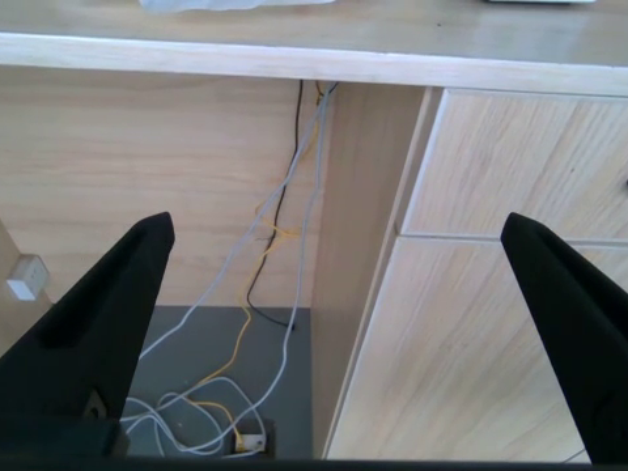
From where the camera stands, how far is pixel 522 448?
70.8cm

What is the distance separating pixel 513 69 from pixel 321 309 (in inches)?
26.82

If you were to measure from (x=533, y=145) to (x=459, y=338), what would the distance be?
24.2 cm

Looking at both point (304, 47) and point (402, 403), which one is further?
point (402, 403)

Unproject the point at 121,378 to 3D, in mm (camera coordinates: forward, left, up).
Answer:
(94, 42, -31)

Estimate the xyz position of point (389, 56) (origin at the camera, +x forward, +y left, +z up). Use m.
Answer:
(0.244, -0.042, 0.098)

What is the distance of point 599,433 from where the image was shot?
0.09 m

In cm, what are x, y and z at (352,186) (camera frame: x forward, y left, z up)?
(54.2, -4.9, 5.9)

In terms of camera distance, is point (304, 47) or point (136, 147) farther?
point (136, 147)

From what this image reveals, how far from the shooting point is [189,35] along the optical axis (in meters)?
0.24

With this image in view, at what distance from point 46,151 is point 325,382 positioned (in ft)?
2.32

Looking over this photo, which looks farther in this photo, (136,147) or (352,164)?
(136,147)

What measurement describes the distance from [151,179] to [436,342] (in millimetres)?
697

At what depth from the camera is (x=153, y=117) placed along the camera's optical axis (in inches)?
32.40

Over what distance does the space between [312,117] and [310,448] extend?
0.74 m

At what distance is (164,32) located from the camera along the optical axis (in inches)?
9.32

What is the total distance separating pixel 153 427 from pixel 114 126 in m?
0.68

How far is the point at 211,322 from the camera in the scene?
1191mm

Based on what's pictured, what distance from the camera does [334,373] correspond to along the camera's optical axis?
25.37 inches

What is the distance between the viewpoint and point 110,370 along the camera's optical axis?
0.09 metres

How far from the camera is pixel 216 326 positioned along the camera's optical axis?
118.2 centimetres

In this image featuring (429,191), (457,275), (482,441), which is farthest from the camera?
(482,441)

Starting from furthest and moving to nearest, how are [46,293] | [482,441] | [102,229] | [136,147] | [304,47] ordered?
[46,293] → [102,229] → [136,147] → [482,441] → [304,47]
